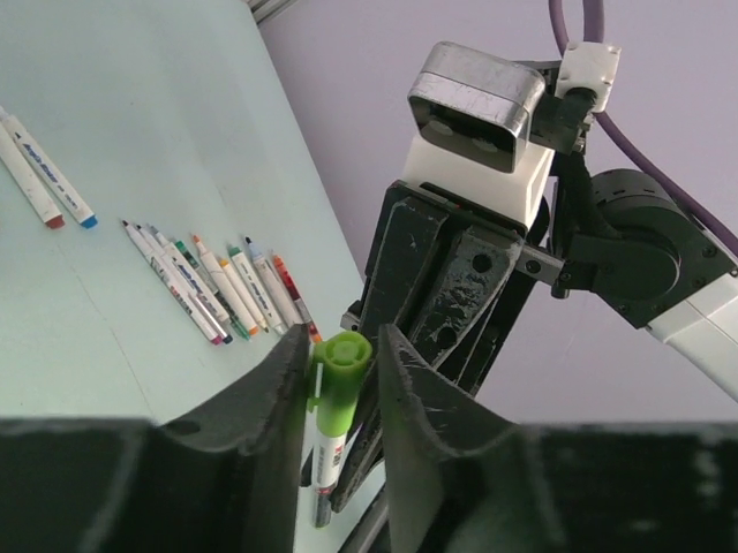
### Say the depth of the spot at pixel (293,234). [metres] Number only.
0.637

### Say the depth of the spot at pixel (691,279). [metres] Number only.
0.260

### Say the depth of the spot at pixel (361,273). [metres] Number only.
0.801

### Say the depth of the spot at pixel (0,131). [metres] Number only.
0.332

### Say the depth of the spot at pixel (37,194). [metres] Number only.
0.341

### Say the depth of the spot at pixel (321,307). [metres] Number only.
0.633

